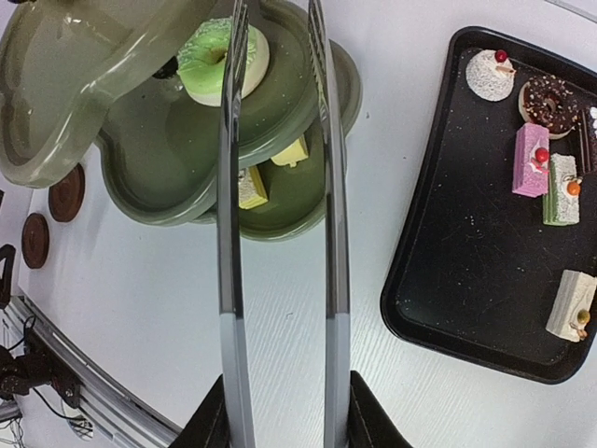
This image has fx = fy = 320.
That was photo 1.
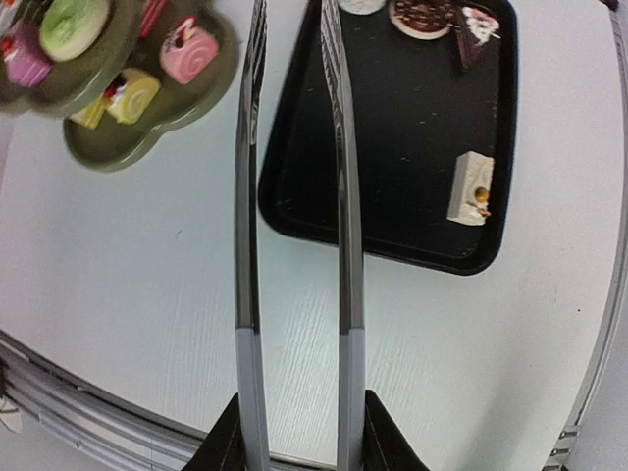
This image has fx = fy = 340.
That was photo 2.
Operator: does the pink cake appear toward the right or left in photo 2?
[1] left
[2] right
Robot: 1
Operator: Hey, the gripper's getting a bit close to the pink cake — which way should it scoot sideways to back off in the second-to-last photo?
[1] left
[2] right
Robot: 1
